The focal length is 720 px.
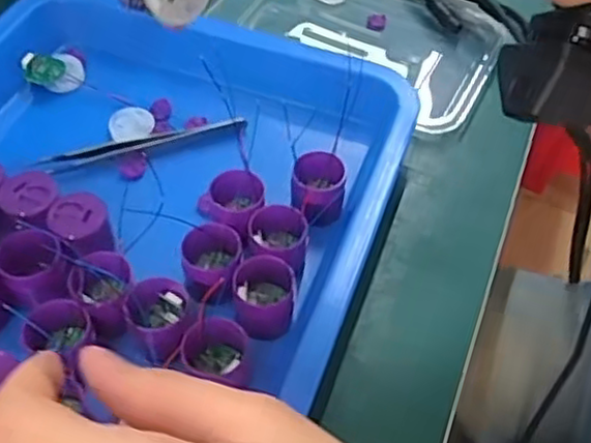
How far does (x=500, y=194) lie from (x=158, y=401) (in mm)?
289

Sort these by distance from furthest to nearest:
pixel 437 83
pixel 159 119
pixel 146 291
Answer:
pixel 437 83
pixel 159 119
pixel 146 291

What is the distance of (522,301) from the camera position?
1.636ft

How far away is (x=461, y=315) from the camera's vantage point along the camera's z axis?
38.6cm

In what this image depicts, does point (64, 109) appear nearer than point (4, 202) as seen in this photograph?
No

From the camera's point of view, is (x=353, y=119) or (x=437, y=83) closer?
(x=353, y=119)

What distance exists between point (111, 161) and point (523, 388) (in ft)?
0.97

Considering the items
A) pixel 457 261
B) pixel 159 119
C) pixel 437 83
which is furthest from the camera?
pixel 437 83

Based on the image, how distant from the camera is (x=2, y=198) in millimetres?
366

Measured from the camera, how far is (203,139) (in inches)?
16.72

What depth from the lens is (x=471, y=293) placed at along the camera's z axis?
390mm

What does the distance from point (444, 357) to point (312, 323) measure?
0.256ft

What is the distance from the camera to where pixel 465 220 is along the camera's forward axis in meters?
0.41

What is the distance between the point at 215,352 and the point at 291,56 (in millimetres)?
196

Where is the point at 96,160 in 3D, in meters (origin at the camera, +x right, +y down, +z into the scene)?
(-0.112, -0.034, 0.414)

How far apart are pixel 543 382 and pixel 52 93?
0.36 metres

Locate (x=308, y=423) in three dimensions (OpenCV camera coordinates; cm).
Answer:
(0.3, 5.1, 18.1)

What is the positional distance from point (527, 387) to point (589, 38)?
0.27m

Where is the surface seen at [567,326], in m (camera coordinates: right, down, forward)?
(0.182, 0.070, 0.476)

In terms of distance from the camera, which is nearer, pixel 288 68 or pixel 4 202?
pixel 4 202

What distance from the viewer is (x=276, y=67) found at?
448 mm

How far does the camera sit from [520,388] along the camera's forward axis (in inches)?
18.50

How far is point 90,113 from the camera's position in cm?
45.1
